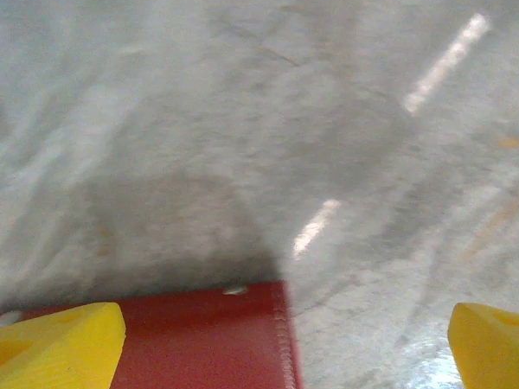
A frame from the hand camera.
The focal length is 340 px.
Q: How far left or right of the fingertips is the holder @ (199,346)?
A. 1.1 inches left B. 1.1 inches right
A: A
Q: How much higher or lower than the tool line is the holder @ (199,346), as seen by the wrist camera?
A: 0.6 inches down
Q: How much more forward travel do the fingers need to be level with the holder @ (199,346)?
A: 0.2 inches
